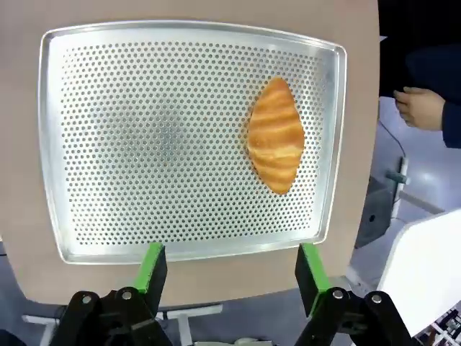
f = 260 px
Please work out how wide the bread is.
I'd put it at 2.7 in.
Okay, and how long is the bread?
It comes to about 5.7 in.
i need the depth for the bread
That's 11.5 in.
